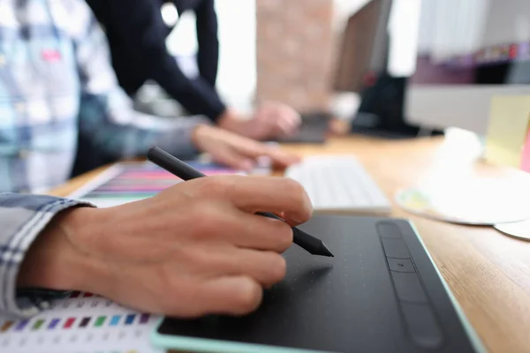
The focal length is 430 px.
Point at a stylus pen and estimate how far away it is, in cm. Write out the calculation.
Position in the image: (193, 173)
Edge pixels: (149, 150), (331, 254)
Span in the image = √((331 - 149)² + (254 - 150)²) = 210 px
Real span ≈ 12.5 cm
Distance = focal length × real span / span in the image = 430 × 12.5 / 210 = 25.6 cm
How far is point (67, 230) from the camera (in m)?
0.239
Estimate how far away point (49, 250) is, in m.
0.234
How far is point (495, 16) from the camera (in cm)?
37.4
